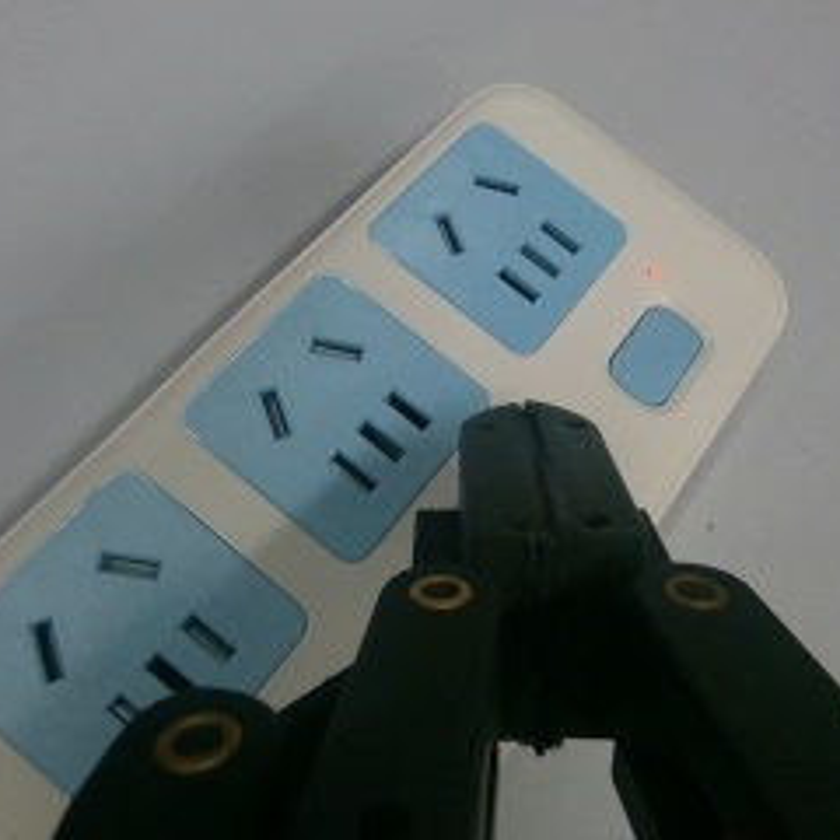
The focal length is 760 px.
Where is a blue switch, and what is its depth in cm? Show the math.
Pixel: (656, 355)
Opposite edges: (627, 334), (683, 376)
Apparent span = √((683 − 627)² + (376 − 334)²) = 70 px
Actual span ≈ 1.2 cm
Depth = focal length × actual span ÷ apparent span = 760 × 1.2 ÷ 70 = 13.0 cm
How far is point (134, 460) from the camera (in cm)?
10.5
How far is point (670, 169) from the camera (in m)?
0.181
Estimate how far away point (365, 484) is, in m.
0.110
